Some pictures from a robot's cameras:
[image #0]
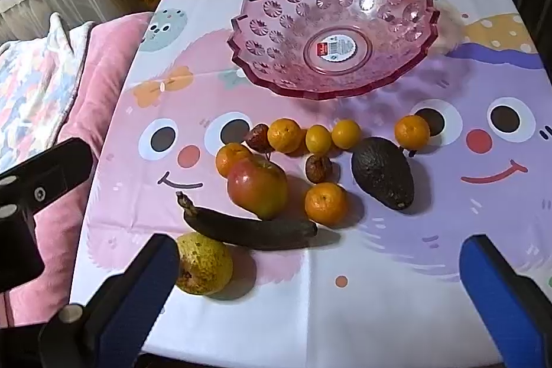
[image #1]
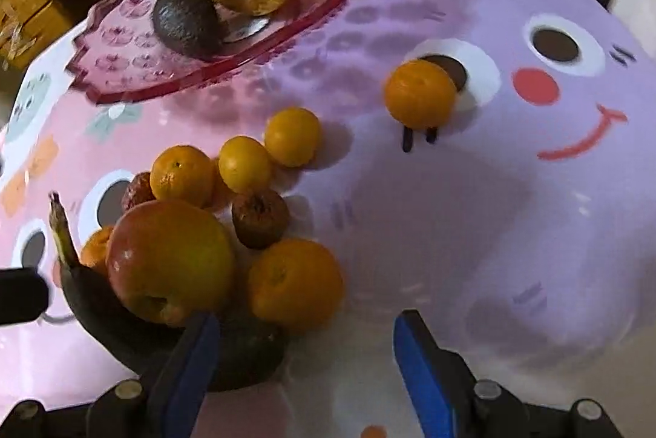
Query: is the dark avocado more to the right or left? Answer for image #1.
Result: left
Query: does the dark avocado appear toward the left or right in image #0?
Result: right
